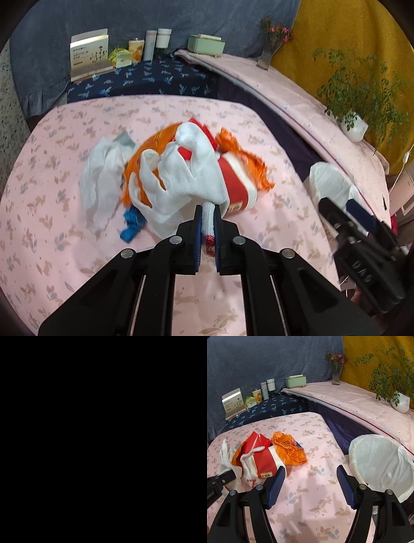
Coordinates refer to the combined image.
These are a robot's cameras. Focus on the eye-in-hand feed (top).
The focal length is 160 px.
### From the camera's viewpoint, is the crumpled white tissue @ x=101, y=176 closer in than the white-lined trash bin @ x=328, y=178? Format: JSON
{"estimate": true}

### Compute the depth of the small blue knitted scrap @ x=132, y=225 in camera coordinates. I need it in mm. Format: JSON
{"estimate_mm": 167}

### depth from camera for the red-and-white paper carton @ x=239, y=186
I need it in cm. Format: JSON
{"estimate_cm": 20.9}

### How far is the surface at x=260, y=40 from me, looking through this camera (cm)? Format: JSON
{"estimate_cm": 88.4}

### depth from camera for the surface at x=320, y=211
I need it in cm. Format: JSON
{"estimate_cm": 12.5}

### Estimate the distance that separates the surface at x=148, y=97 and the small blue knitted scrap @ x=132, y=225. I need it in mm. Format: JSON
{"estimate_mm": 333}

